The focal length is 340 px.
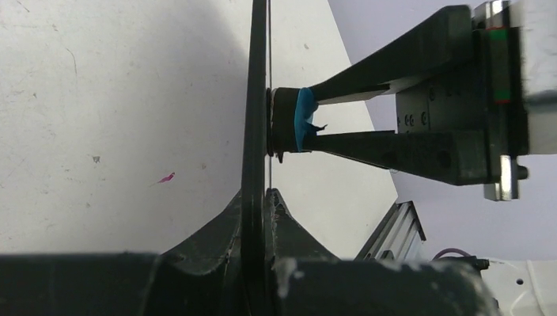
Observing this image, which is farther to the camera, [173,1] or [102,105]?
[173,1]

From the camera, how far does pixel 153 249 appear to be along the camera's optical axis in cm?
24.2

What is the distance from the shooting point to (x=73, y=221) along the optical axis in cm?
20.4

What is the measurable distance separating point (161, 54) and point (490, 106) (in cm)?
25.6

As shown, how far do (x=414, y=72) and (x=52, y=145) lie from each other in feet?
0.685

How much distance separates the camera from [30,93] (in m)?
0.203

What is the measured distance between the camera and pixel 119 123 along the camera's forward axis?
0.246m

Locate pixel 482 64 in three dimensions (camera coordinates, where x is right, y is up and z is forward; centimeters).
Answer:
(7.9, 3.6, 13.2)

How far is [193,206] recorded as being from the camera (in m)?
0.280

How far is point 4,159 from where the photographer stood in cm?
18.4

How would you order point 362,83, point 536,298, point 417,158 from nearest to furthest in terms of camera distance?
point 417,158 → point 362,83 → point 536,298

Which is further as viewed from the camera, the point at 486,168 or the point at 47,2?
the point at 47,2

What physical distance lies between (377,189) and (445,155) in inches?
19.84

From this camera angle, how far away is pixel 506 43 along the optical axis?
13.1 centimetres

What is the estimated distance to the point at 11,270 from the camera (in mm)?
33

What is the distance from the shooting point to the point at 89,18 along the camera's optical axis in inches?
9.79

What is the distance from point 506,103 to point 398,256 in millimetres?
530

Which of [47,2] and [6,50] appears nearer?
[6,50]

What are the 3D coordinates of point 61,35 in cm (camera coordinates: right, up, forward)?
(-14.8, 8.3, 22.8)

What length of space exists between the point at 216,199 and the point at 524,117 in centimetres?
23.4

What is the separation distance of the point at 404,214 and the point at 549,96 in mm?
661

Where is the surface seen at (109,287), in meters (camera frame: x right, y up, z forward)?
(-0.016, -0.012, 0.032)

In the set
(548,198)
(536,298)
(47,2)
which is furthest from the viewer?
(548,198)
